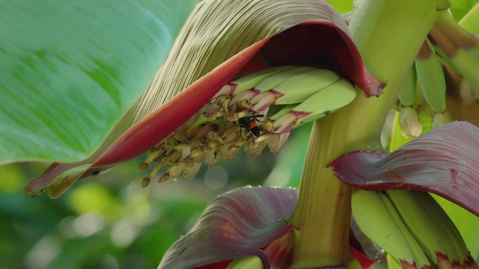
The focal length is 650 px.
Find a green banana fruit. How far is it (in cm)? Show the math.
Position in the image: (292, 87)
Endpoints: (249, 102), (335, 73)
Size in pixels = sqrt((335 - 249)^2 + (102 - 73)^2) = 91 px
Actual size ≈ 6.3 cm
Distance = focal length * actual size / size in pixels = 650 * 6.3 / 91 = 45.0 cm
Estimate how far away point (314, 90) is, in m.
0.45
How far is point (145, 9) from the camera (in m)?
0.41
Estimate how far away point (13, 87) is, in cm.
36.6
